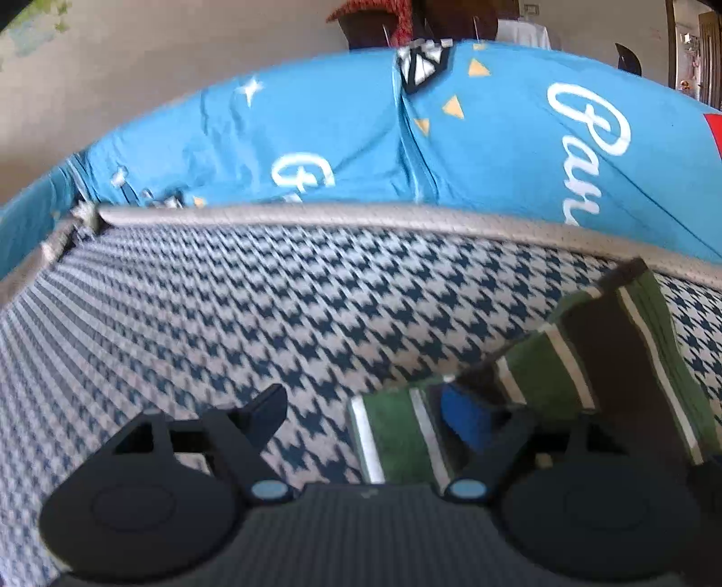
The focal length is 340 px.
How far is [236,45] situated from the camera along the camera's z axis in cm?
98.4

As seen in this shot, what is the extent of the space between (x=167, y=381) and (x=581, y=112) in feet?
1.33

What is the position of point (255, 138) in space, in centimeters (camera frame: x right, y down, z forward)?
(-13.3, -20.3, 34.2)

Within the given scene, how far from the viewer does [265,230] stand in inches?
13.19

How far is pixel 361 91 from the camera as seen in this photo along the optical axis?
11.02 inches

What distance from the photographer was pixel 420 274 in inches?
9.82

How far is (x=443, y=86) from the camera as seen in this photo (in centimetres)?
25.3

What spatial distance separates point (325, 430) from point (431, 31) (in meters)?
1.44

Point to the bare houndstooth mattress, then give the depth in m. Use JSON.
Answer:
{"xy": [226, 325], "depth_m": 0.242}

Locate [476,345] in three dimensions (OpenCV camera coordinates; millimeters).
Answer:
(66, 20, 196)

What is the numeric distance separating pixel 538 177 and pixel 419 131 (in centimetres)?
11.6

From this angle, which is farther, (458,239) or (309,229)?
(309,229)

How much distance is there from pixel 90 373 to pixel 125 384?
2.40 inches

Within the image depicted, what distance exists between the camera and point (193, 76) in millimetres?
928

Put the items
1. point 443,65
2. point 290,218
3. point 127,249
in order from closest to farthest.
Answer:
point 443,65
point 290,218
point 127,249

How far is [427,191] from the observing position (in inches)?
11.77

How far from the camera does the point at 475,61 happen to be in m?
0.23

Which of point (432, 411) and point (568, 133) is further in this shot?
point (568, 133)

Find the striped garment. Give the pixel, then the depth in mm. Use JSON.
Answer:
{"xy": [600, 361], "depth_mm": 118}
